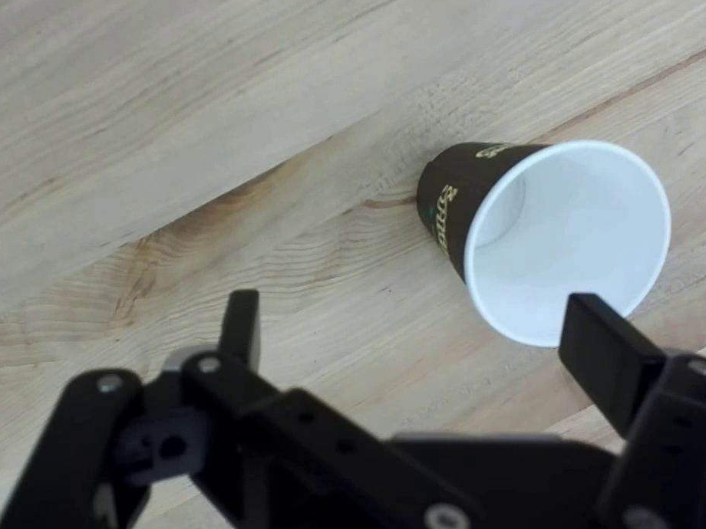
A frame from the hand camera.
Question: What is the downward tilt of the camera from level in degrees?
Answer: About 66°.

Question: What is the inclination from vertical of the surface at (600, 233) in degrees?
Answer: About 1°.

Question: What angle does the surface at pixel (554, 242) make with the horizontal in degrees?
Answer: About 87°.

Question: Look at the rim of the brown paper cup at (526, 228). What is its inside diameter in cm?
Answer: About 8 cm.

